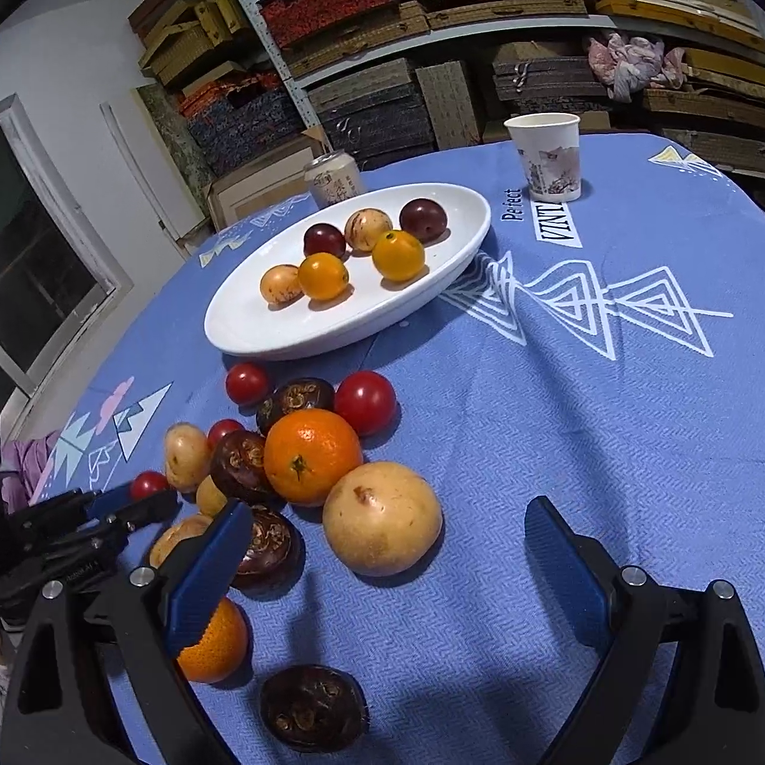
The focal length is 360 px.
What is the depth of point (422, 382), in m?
0.20
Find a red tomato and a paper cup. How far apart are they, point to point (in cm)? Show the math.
Red tomato: at (366, 402), depth ≈ 17.1 cm
Paper cup: at (546, 142), depth ≈ 23.5 cm
Gap in the image plane ≈ 27.1 cm
Depth gap = 23.5 - 17.1 = 6.4 cm
Total distance = √(gap in the image plane² + depth gap²) = √(27.1² + 6.4²) = 27.8 cm
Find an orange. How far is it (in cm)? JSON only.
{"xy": [311, 447], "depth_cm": 14.6}
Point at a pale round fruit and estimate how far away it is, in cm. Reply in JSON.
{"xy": [382, 516], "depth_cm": 12.1}
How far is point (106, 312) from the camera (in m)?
1.06
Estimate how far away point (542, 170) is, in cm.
26.3
